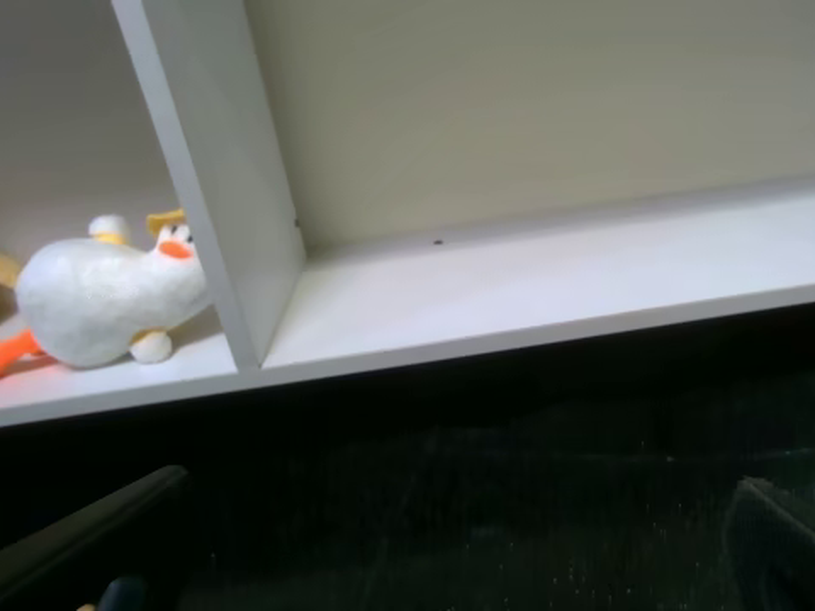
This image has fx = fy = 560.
> Is the target, the white duck plush, left or right of where the fingers are?
Left
> Calculate the gripper-frame translation, excluding approach, that aligns the gripper with the divider at (187,34). No need to be exact.
14 centimetres to the left, 7 centimetres up
> Ignoring left-right and up-down, how far ahead of the fingers along the gripper's pointing direction is the white duck plush? No need to be exact.
19 centimetres
> What is the remaining forward travel for the fingers to reach the divider at (187,34)? No need to be exact.
22 centimetres
